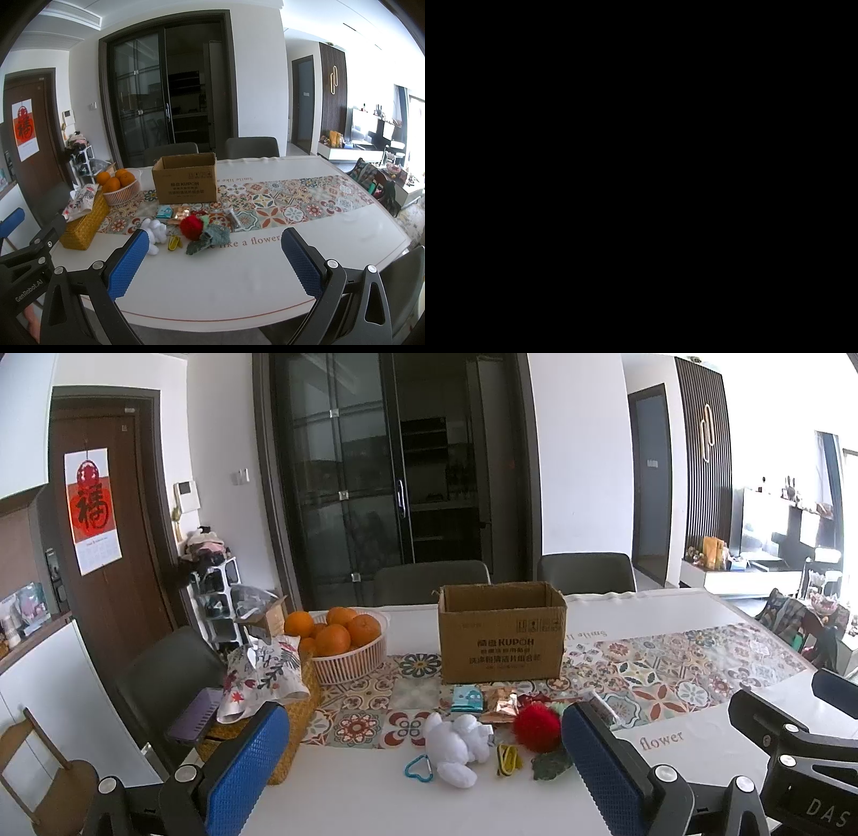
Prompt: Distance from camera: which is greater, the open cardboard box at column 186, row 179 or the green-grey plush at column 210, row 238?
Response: open cardboard box

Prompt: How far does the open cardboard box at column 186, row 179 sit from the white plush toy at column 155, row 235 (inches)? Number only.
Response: 8.9

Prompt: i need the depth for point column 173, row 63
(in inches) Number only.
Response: 111.2

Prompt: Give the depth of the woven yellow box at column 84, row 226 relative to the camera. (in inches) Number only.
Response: 16.6

